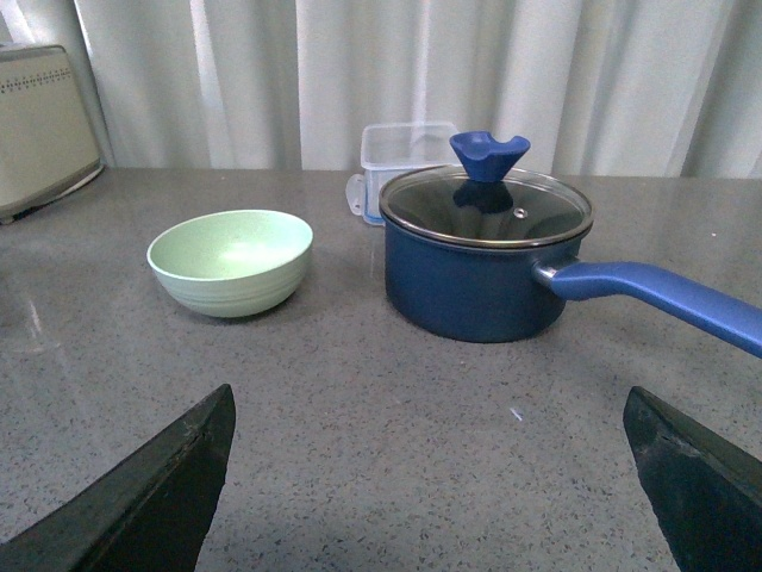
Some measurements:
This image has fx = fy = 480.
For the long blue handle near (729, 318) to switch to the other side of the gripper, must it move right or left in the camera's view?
left

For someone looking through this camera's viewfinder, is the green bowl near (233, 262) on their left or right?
left

